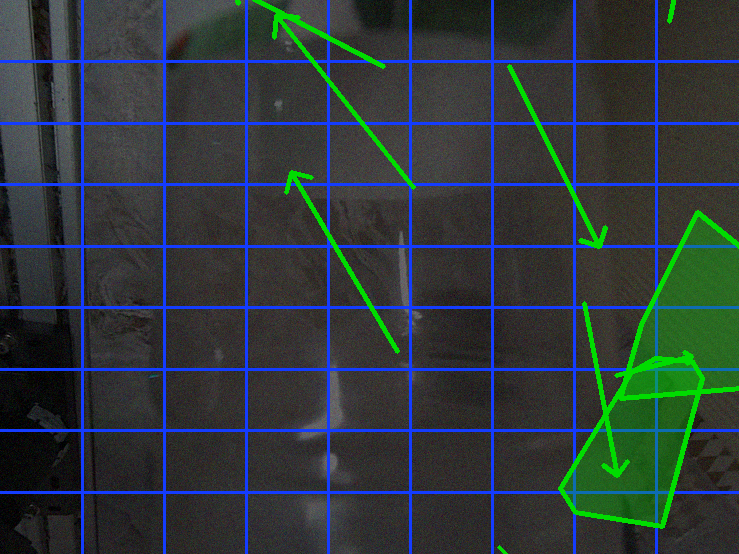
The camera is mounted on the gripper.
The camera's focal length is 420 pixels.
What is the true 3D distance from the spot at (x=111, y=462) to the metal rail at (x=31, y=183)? 9.9 inches.
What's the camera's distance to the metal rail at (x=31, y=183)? 10.9 inches.
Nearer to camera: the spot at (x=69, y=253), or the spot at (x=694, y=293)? The spot at (x=694, y=293).
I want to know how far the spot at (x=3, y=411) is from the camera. 13.2 inches.
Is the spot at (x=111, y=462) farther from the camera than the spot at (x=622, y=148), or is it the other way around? The spot at (x=111, y=462).
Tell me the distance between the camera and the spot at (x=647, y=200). 6.9 inches.
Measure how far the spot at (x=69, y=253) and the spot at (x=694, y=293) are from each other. 14.4 inches.
